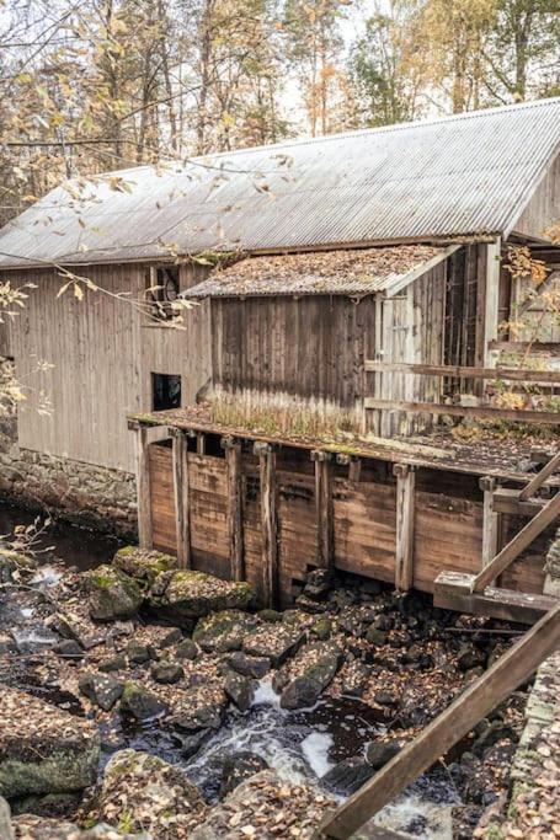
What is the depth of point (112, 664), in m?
9.66
